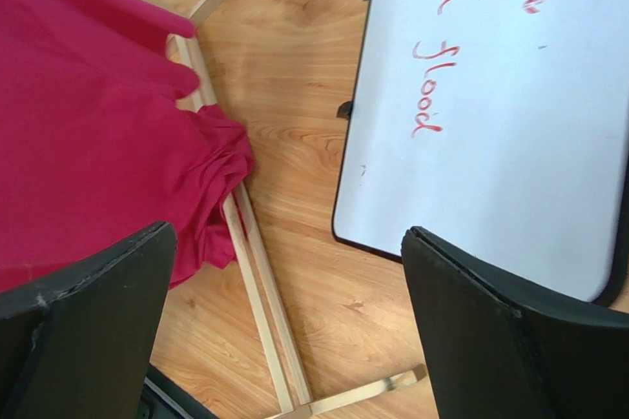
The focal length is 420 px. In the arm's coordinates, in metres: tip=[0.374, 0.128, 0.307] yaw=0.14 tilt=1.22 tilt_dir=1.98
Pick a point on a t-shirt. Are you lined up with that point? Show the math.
T-shirt: at (25, 138)
Going straight down, the gripper lands at: (476, 266)
Gap right in the image ≈ -0.335 m
Gap up in the image ≈ 0.121 m
Image right, in the arm's axes = (cos(yaw), sin(yaw)) = (cos(0.14), sin(0.14)) = (0.990, 0.140)
Image up, in the arm's axes = (-sin(yaw), cos(yaw)) = (-0.140, 0.990)
Move = gap right × image right + gap up × image up = -0.335 × (0.990, 0.140) + 0.121 × (-0.140, 0.990) = (-0.349, 0.073) m
Goal = tip + move = (0.374, 0.128) + (-0.349, 0.073) = (0.025, 0.201) m
Distance to move = √((-0.349)² + 0.073²) = 0.357 m
Lined up (within 0.02 m)? 0.357 ≥ 0.02, so no
